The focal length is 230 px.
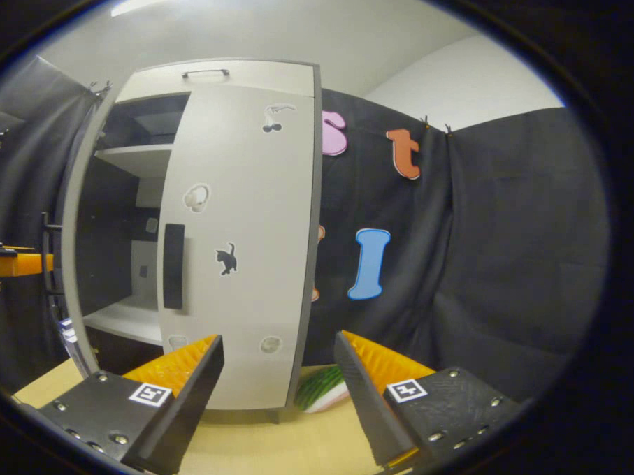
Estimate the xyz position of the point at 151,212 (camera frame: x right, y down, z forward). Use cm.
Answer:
(-50.9, -9.5, 55.6)

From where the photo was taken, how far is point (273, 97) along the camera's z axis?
38.8 centimetres

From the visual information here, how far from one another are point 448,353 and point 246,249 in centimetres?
107.3

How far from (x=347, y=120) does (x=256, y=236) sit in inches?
29.18

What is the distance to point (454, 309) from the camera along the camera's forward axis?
870 mm

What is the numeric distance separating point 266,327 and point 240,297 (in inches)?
3.35

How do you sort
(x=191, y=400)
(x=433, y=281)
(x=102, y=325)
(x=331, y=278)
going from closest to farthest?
(x=191, y=400)
(x=102, y=325)
(x=331, y=278)
(x=433, y=281)

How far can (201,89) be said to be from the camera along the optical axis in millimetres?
342

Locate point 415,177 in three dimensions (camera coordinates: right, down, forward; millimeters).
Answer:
(452, -300, 912)

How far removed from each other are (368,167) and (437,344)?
0.989 metres

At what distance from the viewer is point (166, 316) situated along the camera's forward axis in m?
0.330

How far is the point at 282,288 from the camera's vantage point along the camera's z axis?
395 millimetres

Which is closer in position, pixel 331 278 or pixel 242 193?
pixel 242 193

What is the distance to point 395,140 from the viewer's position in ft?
2.896

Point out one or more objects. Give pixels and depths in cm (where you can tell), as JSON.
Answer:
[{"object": "cabinet", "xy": [219, 77], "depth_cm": 35.3}, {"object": "yellow tabletop", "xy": [275, 441]}]

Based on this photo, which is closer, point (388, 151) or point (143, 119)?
point (143, 119)

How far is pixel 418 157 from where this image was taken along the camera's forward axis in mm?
928

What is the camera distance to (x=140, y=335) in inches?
12.86
